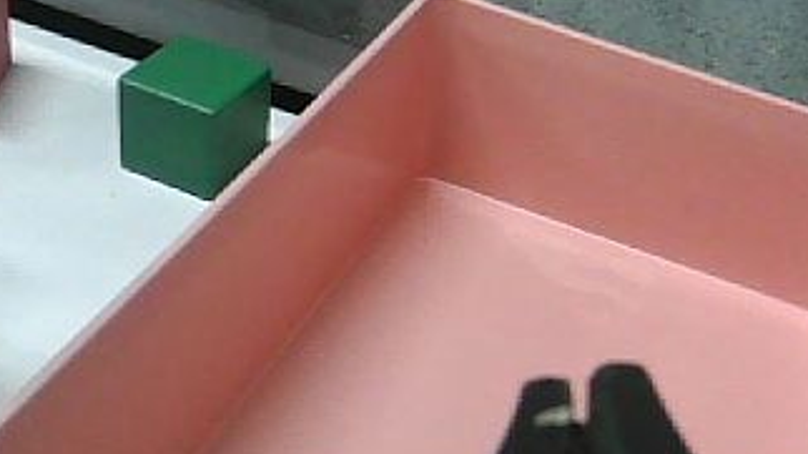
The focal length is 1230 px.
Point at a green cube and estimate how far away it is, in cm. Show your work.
Location: (196, 101)
Edge pixels: (170, 184), (213, 43)
Size in the image = sqrt((213 - 170)^2 + (184 - 43)^2) = 147 px
Real size ≈ 6.9 cm
Depth = focal length * real size / size in the image = 1230 * 6.9 / 147 = 57.7 cm
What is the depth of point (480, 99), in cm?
57.1
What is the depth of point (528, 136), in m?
0.573
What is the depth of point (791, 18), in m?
0.628
